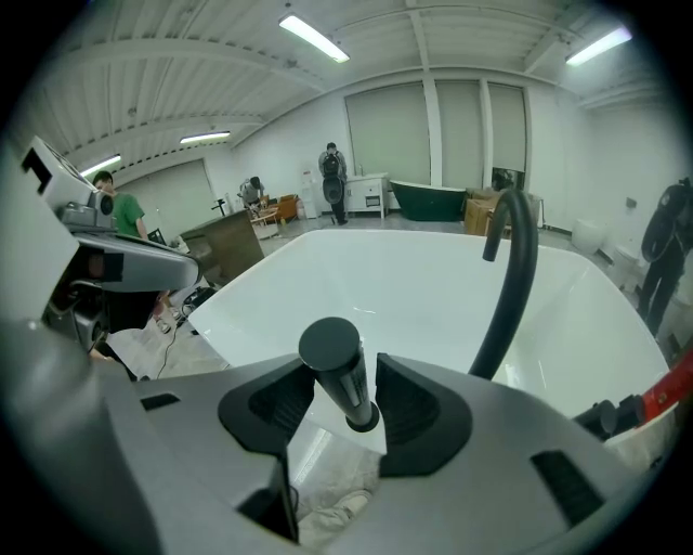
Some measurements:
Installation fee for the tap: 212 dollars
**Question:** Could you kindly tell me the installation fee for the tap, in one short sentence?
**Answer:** The installation fee for the tap is 212 dollars.

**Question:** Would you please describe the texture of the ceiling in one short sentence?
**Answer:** The ceiling has a ridged, corrugated look with parallel lines running along it.

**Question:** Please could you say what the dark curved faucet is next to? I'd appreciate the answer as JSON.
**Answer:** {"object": "dark curved faucet", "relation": "next to", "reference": "large white tub"}

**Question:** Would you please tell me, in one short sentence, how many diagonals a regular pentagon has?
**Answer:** A regular pentagon has five diagonals.

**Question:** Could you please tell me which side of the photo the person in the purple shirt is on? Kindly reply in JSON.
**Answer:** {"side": "left", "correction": "The shirt of the person on that side is green, not purple."}

**Question:** At what distance from the camera does the spot at (404, 248) appear (inches)? Answer in JSON.
**Answer:** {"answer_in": 28.6}

**Question:** Please report the distance between the lens and the spot at (286, 314). I need it in inches. Answer in JSON.
**Answer:** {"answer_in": 27.3}

